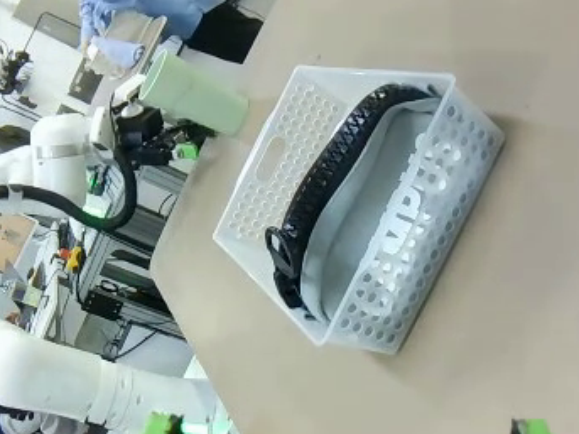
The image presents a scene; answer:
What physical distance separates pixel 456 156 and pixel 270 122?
27.5 cm

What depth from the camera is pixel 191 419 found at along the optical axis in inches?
36.72

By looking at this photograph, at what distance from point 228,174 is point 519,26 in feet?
1.765

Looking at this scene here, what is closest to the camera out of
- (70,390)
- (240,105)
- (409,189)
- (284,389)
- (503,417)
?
(503,417)

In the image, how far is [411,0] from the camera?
2.186 ft

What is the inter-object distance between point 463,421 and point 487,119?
0.218 metres

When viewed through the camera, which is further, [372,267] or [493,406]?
[372,267]

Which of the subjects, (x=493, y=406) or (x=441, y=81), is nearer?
(x=493, y=406)

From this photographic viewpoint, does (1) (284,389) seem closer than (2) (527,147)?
No

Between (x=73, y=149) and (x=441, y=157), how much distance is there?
2.778ft

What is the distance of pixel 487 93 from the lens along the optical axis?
490mm

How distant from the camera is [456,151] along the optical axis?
431 millimetres

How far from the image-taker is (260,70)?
0.990 metres

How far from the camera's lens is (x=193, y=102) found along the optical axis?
36.36 inches

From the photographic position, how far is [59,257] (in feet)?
7.995

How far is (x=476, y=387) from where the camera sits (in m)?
0.379

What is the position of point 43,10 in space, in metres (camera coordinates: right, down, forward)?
(-2.197, -1.844, 4.954)

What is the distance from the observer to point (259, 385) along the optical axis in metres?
0.613

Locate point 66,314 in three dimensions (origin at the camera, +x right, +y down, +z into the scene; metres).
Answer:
(-0.872, 0.375, 2.261)

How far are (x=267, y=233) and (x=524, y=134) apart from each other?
20.7cm

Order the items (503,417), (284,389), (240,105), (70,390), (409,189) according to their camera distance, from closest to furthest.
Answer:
(503,417) < (409,189) < (284,389) < (70,390) < (240,105)

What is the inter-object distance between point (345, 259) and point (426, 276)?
0.205ft

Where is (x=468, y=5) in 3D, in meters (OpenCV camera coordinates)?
(0.174, -0.209, 0.562)
